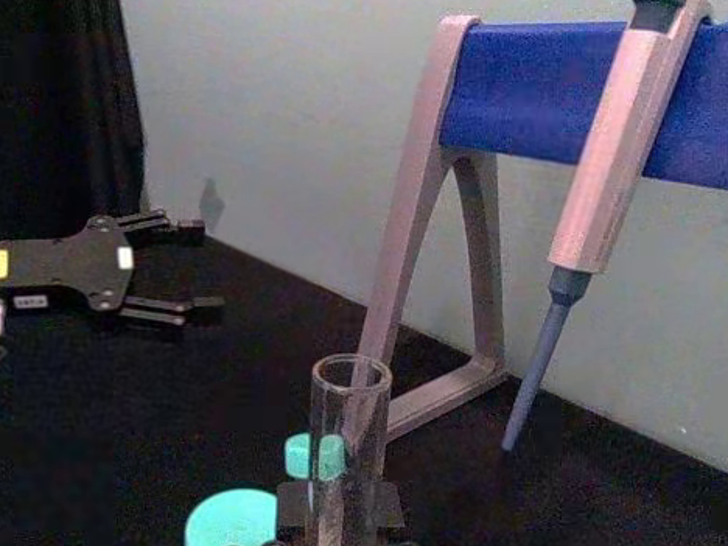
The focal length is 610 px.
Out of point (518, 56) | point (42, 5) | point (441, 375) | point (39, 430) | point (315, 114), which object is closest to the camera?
point (518, 56)

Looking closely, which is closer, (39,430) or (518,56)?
(518,56)

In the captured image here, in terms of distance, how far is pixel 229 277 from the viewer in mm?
714

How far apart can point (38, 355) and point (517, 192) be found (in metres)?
0.428

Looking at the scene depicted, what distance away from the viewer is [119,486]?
0.368 meters

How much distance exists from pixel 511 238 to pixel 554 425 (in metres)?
0.147

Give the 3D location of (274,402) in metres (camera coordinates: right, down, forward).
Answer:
(-0.070, 0.101, 0.469)

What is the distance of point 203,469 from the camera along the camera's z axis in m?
0.388

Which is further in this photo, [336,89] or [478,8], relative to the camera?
[336,89]

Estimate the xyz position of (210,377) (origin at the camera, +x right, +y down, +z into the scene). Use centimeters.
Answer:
(-12.8, 8.7, 49.9)

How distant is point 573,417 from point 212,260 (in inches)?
18.74

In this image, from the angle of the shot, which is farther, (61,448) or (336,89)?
(336,89)

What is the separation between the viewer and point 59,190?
93.3 centimetres

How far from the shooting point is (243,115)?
73.5 centimetres

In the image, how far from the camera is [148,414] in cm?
44.3

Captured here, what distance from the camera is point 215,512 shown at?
185mm

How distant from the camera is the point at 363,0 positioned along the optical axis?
0.554 metres

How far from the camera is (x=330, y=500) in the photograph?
0.133 meters

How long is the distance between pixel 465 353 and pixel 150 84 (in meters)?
0.627

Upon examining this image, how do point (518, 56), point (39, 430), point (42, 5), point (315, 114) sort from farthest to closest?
point (42, 5) → point (315, 114) → point (39, 430) → point (518, 56)

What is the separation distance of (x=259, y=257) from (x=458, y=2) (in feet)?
1.335

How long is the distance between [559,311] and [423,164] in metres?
0.125

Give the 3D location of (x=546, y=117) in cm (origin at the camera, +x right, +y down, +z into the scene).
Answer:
(9.2, -7.9, 32.5)
